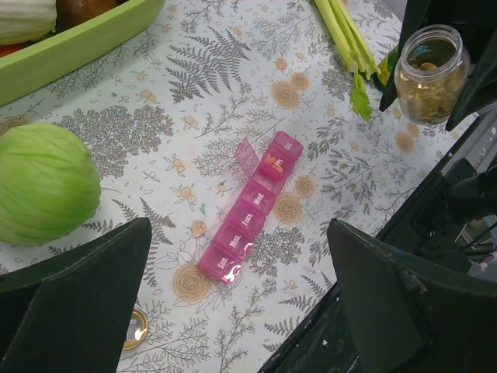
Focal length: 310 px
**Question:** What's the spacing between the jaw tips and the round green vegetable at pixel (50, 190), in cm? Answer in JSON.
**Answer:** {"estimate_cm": 15.5}

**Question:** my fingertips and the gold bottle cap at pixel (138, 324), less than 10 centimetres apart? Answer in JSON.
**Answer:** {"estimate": false}

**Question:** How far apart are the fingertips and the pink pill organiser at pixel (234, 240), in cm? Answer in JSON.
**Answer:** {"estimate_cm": 17.7}

